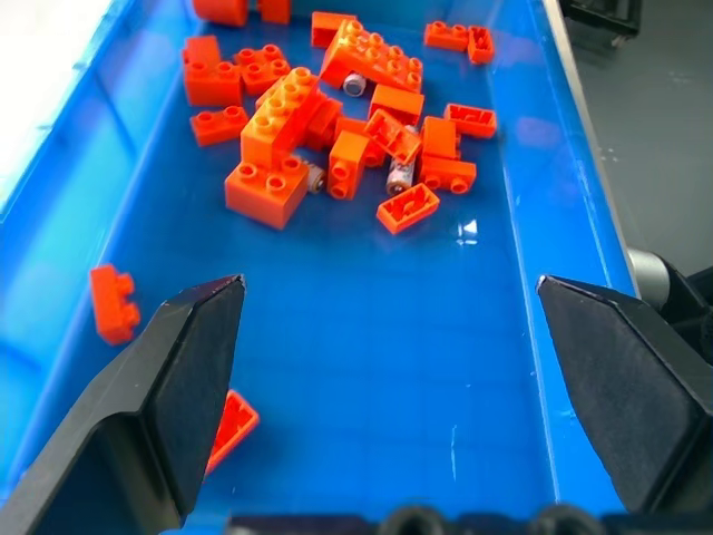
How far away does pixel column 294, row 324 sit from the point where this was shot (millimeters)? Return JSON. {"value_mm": 195}
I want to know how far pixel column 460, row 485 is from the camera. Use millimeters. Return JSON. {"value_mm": 170}
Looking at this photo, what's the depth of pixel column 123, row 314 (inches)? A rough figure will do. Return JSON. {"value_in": 7}
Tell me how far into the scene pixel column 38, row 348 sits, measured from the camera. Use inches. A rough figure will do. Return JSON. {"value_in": 6}
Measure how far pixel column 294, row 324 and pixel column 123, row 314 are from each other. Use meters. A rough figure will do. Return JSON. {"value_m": 0.07}
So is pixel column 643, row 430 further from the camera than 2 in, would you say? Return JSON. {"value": true}
